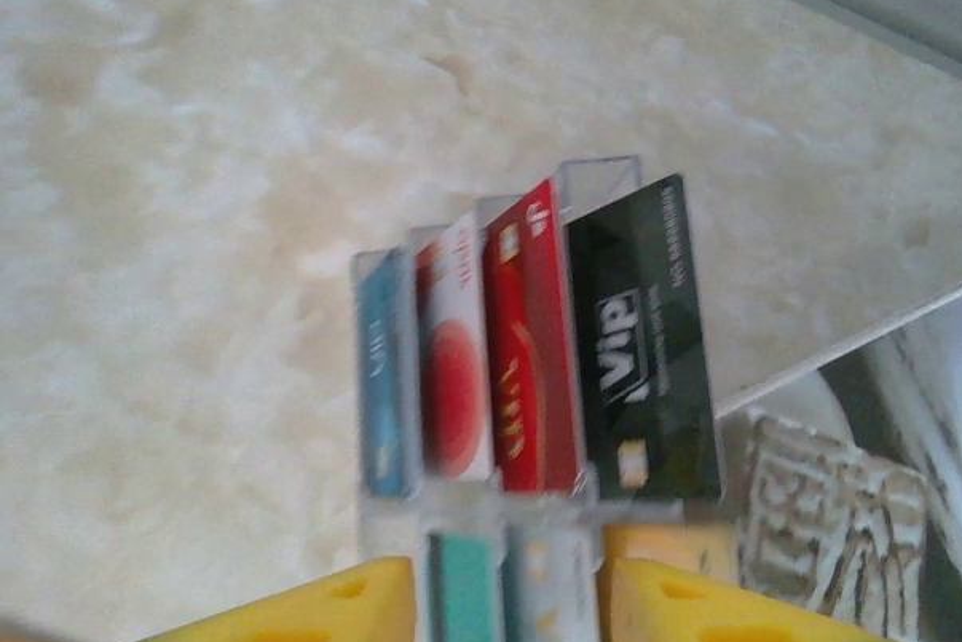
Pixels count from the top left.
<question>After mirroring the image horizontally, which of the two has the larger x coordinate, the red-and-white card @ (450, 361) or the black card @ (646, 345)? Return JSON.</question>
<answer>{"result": "the red-and-white card"}</answer>
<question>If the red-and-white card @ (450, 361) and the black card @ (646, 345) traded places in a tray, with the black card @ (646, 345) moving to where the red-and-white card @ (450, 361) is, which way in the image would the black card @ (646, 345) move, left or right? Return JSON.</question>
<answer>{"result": "left"}</answer>
